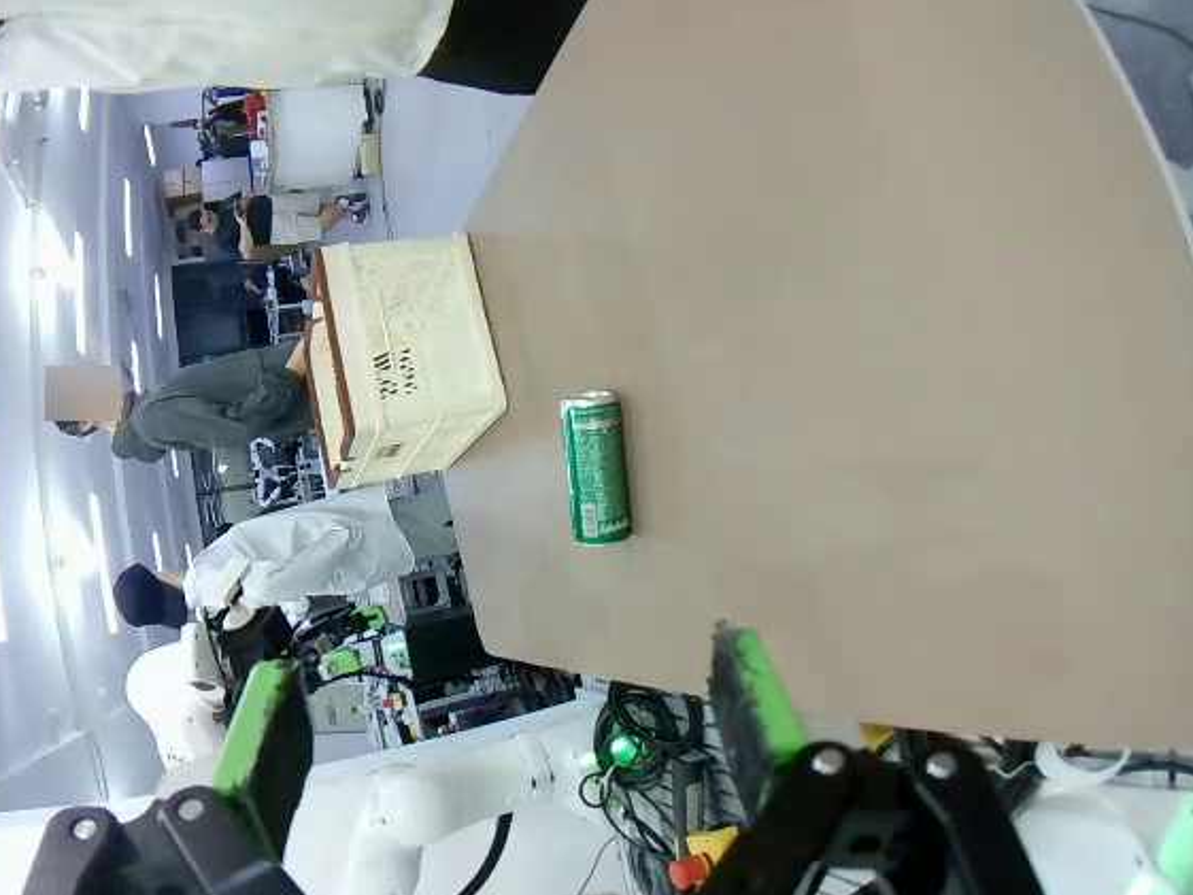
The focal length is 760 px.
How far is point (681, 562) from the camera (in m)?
0.618
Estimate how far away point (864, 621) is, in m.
0.421
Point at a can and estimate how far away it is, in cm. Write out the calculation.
Position in the image: (596, 468)
Opposite edges: (589, 392), (604, 544)
Size in the image = √((604 - 589)² + (544 - 392)²) = 153 px
Actual size ≈ 13.9 cm
Distance = focal length · actual size / size in the image = 760 · 13.9 / 153 = 69.0 cm
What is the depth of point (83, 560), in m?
4.315
